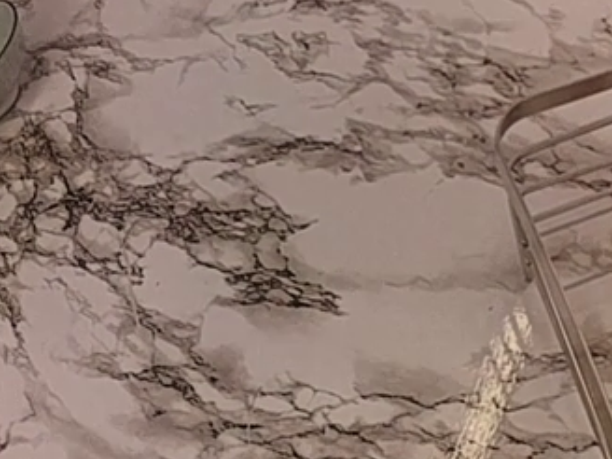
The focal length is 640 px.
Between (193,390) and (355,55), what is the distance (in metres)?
0.236

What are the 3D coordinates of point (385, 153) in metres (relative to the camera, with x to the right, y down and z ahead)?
(0.047, -0.045, 0.377)

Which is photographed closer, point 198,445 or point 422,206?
point 198,445

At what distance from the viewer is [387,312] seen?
0.335 meters

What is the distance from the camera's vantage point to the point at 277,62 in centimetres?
42.6

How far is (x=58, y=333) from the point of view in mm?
370

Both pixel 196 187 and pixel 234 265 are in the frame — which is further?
pixel 196 187

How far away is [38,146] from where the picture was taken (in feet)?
1.451

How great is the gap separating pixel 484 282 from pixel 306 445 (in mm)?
124

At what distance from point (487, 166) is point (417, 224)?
5.5 centimetres

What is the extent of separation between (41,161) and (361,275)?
0.809 ft

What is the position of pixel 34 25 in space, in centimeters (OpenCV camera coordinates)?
(-23.9, -17.5, 50.9)

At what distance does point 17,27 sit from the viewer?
42.6cm

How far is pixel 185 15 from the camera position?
1.534 feet

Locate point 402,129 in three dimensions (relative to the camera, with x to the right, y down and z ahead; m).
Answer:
(0.058, -0.060, 0.382)

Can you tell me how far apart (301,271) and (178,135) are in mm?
132

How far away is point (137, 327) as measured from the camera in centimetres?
36.1

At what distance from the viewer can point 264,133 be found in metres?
0.402

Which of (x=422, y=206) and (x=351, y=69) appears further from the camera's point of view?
(x=351, y=69)

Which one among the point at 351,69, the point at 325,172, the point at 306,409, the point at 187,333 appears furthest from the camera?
the point at 351,69

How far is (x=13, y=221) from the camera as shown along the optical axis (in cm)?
41.7

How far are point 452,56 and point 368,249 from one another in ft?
0.470

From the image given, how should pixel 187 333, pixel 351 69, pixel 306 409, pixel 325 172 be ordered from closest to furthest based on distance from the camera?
pixel 306 409 → pixel 187 333 → pixel 325 172 → pixel 351 69
